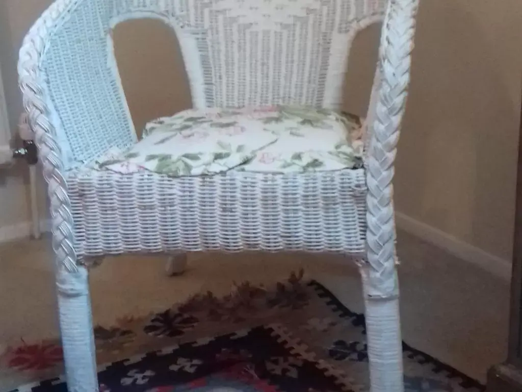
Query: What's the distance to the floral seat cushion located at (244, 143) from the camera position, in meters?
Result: Close to 1.473 m.
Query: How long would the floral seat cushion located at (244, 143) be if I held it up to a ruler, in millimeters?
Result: About 410 mm.
